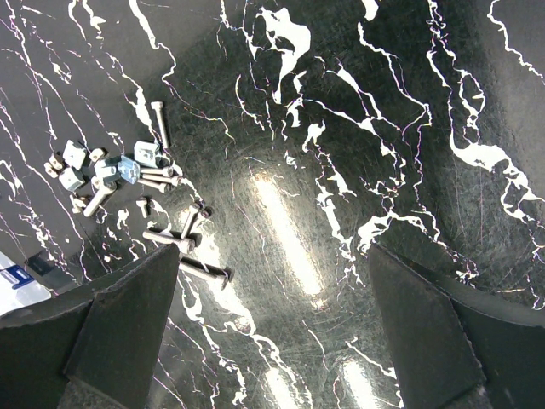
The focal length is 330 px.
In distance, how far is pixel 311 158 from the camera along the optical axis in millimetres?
231

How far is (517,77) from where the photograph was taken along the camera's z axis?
7.15 inches

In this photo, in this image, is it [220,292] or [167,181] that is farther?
[220,292]

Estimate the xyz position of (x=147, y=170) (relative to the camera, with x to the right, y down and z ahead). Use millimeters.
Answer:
(-104, -30, 270)

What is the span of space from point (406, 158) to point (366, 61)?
0.213ft

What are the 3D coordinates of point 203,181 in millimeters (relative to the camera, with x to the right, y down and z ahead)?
(-57, -21, 263)

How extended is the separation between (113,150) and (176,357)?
0.702 feet

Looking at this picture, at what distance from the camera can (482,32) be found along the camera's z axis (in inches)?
7.08

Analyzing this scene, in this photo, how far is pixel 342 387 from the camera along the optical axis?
28.9 cm

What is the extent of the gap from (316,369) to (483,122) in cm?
23.2

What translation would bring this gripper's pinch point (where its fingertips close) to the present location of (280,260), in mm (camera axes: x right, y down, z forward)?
(5, 22, 116)

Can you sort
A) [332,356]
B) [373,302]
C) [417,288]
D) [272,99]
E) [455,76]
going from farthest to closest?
[332,356], [373,302], [272,99], [455,76], [417,288]

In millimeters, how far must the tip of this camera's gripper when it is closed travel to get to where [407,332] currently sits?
65

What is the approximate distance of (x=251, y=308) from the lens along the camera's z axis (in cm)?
29.0

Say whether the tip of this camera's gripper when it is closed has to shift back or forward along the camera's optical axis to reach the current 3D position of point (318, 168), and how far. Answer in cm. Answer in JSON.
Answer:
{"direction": "forward", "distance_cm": 8.3}

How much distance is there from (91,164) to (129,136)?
5.2 cm

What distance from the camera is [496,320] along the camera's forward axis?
0.211 ft

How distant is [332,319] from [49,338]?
0.232 meters

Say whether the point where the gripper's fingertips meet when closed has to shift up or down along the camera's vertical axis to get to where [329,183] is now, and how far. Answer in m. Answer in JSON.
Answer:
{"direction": "up", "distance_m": 0.036}

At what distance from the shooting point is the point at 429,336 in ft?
0.298

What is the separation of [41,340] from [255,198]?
196mm

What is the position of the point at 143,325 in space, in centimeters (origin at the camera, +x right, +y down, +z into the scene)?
(-4.4, 3.9, 11.1)

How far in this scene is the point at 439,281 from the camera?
9.7 centimetres

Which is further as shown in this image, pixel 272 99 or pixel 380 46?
pixel 272 99

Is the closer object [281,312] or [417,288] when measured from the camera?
[417,288]

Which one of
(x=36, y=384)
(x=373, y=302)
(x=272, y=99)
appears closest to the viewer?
(x=36, y=384)

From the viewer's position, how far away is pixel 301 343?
0.940 feet
